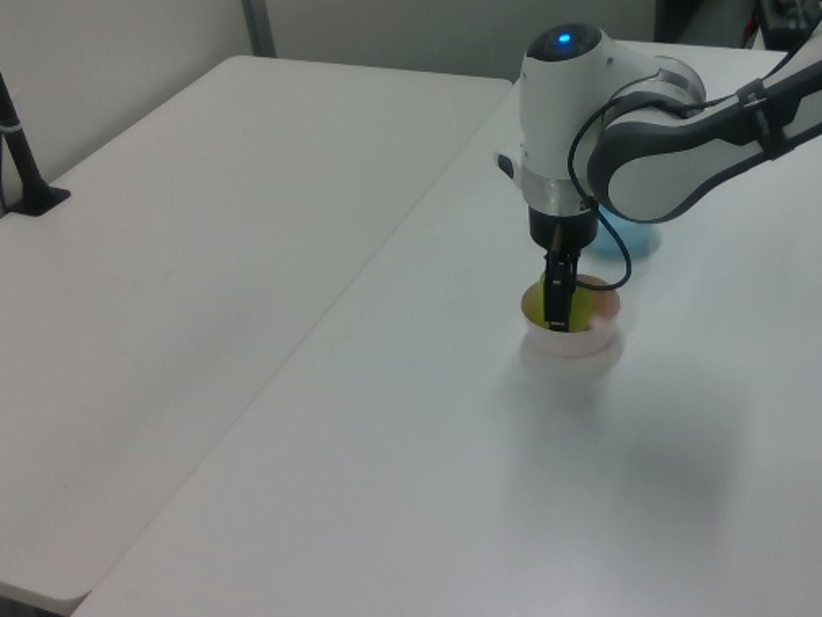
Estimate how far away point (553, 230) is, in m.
1.033
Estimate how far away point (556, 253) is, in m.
1.053
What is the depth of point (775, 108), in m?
0.812
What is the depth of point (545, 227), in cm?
103.6
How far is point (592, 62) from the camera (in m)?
0.900
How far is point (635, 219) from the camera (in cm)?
88.9
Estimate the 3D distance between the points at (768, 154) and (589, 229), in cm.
24.6
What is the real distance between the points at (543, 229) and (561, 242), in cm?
2.3
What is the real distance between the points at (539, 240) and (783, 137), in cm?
30.6
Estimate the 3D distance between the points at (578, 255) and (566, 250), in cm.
3.5
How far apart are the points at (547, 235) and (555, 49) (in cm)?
21.1
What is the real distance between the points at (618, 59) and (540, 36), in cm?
7.7
